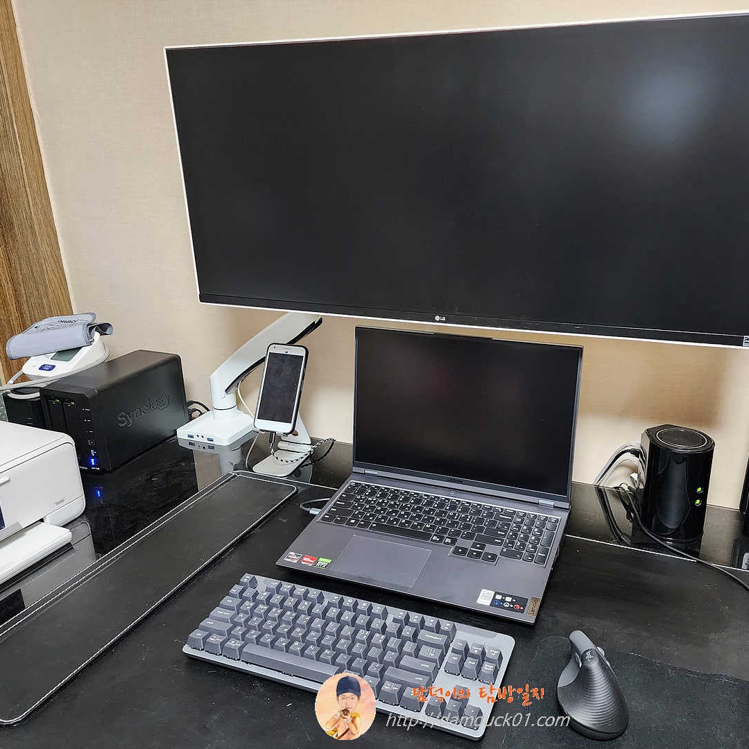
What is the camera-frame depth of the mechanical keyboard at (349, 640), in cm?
75.0
